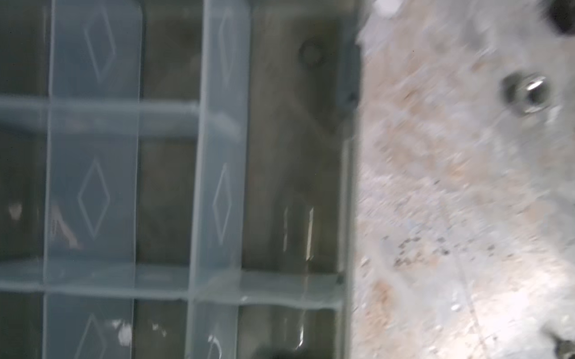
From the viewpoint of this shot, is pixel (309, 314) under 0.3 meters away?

yes

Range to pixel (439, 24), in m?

0.166 meters

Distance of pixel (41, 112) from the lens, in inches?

6.1 inches

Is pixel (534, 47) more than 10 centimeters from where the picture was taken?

yes

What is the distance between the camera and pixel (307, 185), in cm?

17.1 centimeters

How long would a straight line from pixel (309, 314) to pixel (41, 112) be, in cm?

15.7 centimeters

